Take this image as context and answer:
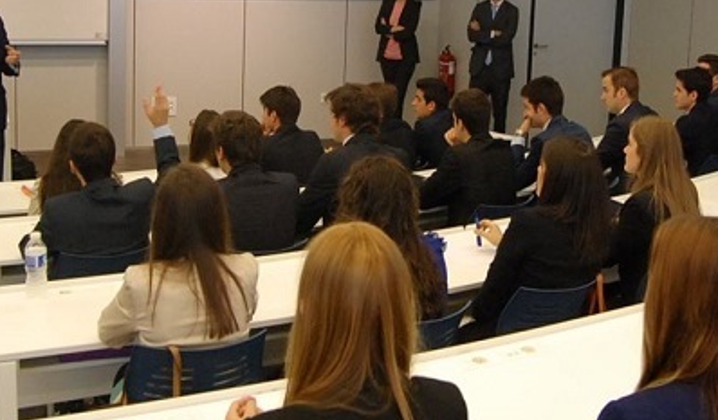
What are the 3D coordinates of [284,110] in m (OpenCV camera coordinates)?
(-0.36, -0.48, 5.79)

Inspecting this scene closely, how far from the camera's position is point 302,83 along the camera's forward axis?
1041 cm

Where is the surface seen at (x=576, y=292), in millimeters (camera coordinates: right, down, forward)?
(729, 280, 3918)

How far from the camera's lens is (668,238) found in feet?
7.38

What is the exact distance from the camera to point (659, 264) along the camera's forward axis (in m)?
2.24

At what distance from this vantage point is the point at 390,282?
215 cm

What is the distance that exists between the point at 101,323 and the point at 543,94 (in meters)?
3.59

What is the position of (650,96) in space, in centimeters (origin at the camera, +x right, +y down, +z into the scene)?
(272, -106, 1078)

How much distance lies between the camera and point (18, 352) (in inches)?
133

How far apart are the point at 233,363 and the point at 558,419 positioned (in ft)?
3.19

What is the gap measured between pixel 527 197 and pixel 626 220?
1.89 m

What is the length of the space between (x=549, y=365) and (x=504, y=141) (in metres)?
2.37

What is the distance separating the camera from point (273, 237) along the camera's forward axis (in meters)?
4.63

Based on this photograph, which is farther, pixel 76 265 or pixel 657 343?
pixel 76 265

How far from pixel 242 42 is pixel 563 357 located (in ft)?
23.8

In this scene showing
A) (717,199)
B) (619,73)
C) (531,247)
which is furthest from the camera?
(619,73)

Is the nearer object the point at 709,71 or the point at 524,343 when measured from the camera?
the point at 524,343

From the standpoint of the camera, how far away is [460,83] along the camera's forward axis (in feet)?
35.3

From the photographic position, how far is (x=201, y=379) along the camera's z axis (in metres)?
3.35

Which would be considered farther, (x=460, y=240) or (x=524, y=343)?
(x=460, y=240)

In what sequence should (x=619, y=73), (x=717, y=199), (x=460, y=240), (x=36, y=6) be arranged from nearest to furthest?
(x=460, y=240), (x=717, y=199), (x=619, y=73), (x=36, y=6)

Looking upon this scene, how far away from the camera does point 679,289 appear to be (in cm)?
220

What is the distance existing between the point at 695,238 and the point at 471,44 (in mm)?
8461
